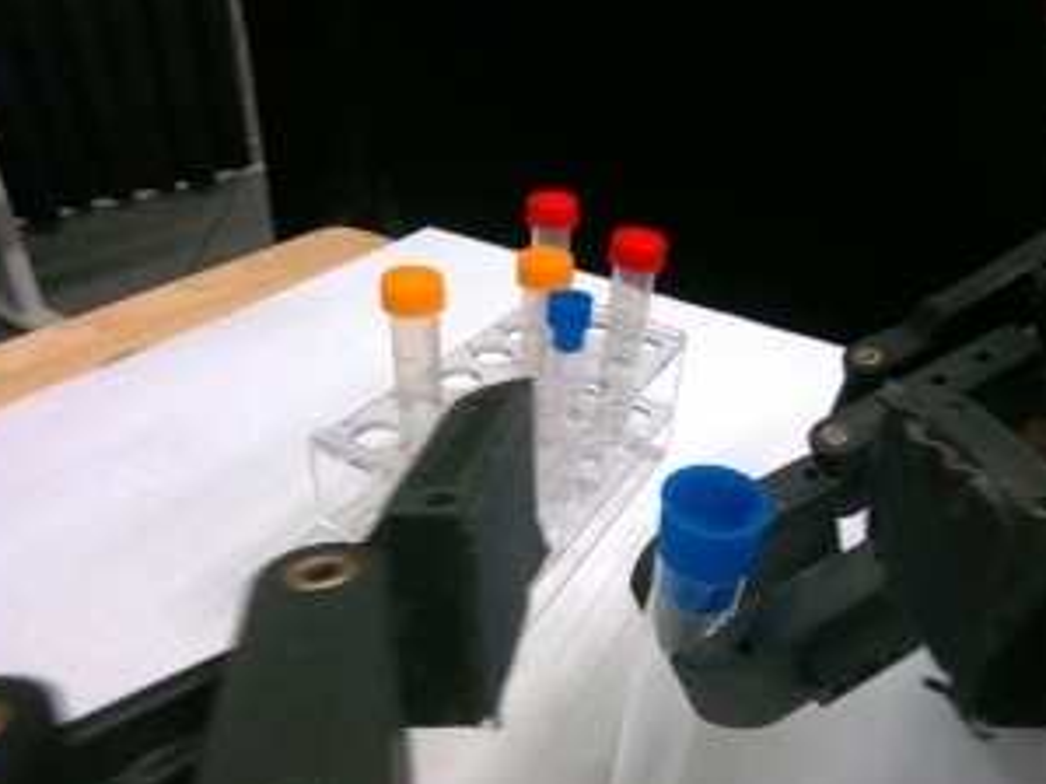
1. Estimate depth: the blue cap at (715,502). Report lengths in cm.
Approximately 11.7 centimetres
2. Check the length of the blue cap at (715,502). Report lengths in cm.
Approximately 2.3 centimetres
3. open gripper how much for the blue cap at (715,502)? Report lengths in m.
Approximately 0.015 metres
